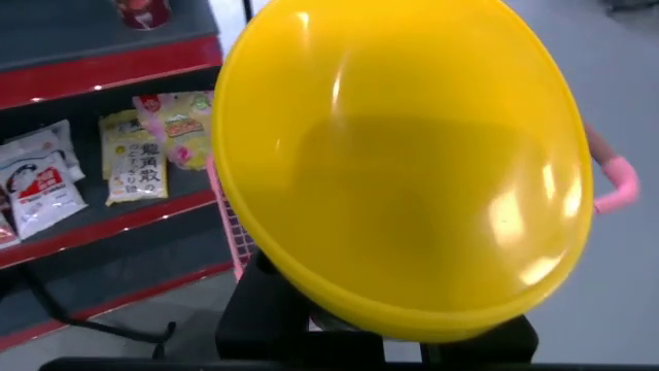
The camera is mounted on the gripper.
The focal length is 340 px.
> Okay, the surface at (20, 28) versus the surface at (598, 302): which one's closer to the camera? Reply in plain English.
The nearer to the camera, of the surface at (20, 28) and the surface at (598, 302), is the surface at (20, 28).
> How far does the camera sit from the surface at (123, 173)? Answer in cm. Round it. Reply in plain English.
The surface at (123, 173) is at a depth of 80cm.
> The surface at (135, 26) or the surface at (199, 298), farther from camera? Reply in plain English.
Between the surface at (199, 298) and the surface at (135, 26), the one that lies farther from the camera is the surface at (199, 298).
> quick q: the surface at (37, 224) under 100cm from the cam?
Yep
